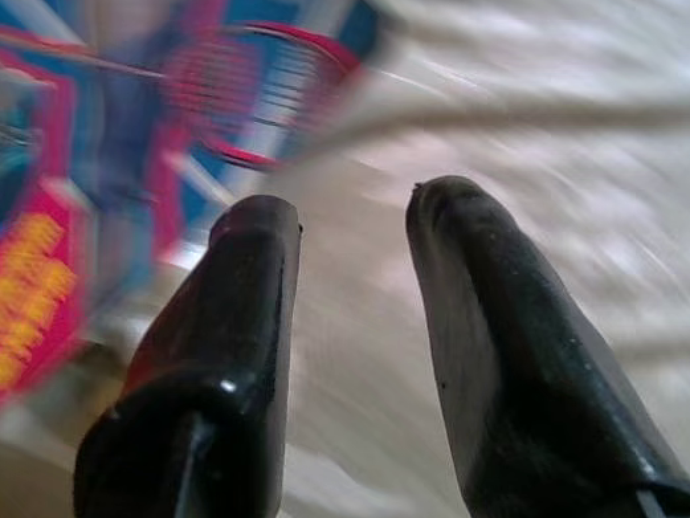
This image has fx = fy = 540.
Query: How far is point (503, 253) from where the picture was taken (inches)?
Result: 3 in
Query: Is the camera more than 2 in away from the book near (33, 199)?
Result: yes
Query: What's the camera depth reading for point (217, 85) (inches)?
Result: 5 in
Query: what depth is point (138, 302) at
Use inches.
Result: 5 in
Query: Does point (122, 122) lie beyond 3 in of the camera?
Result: yes
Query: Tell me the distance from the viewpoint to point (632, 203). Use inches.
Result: 8 in
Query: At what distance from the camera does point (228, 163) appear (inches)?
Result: 5 in
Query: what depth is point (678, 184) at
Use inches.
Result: 9 in
